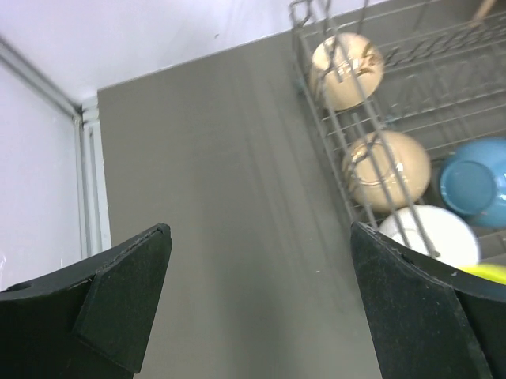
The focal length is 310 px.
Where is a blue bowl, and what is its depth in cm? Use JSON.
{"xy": [473, 174], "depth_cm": 36.7}
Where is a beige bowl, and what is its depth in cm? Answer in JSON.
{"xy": [412, 159], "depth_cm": 38.8}
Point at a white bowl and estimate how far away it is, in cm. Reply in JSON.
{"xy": [452, 237], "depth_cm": 34.0}
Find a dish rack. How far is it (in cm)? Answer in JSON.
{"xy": [439, 95], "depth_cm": 53.1}
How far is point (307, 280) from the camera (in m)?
0.461
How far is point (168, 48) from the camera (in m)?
0.605
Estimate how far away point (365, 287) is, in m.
0.127
